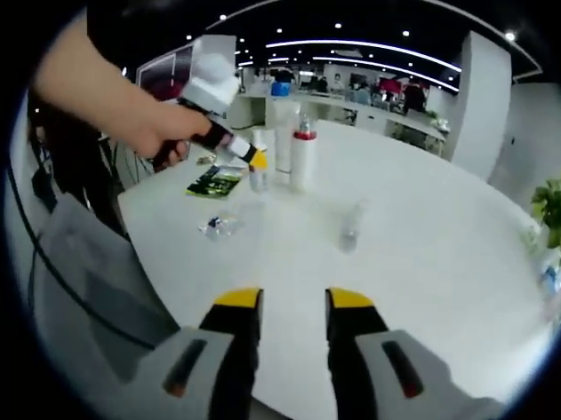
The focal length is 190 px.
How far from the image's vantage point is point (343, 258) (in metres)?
0.259

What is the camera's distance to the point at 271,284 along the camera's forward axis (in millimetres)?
228

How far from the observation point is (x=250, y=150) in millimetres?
254

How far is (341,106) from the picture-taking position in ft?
7.268

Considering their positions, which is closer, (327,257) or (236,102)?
(327,257)

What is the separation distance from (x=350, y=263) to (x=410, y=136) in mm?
3292

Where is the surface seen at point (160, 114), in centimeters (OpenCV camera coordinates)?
(-12.4, -9.6, 14.2)

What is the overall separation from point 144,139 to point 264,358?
0.262m

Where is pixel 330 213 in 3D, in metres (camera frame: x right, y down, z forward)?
(0.093, 0.007, 0.342)

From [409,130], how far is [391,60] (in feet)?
10.149

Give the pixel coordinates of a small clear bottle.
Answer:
(350,226)

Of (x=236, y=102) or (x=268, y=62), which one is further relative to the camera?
(x=268, y=62)

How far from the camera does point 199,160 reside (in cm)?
54.6

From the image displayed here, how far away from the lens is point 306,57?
4.048 metres

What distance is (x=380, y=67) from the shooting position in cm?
351.6

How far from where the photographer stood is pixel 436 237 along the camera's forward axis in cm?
27.9

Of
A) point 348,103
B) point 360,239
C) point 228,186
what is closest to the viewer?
point 360,239

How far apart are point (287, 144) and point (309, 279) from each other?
0.259 metres
